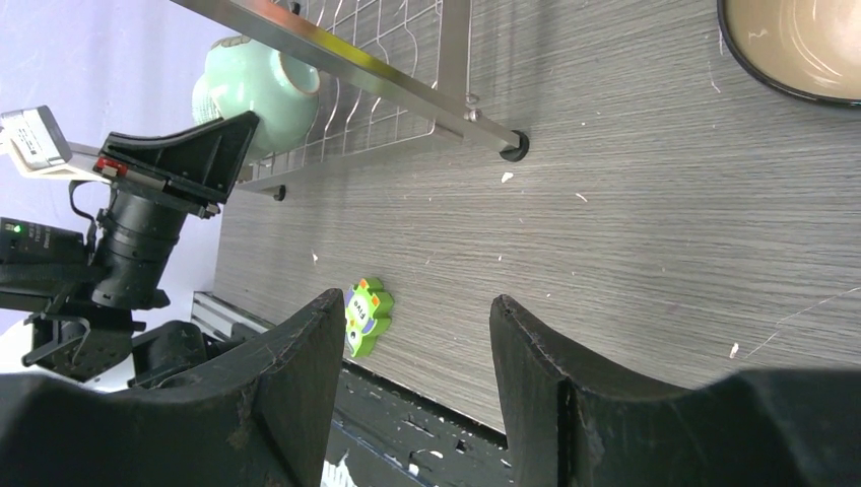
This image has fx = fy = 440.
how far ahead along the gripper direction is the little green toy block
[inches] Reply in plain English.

Close to 5.8 inches.

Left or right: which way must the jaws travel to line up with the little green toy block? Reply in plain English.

Confirmed: left.

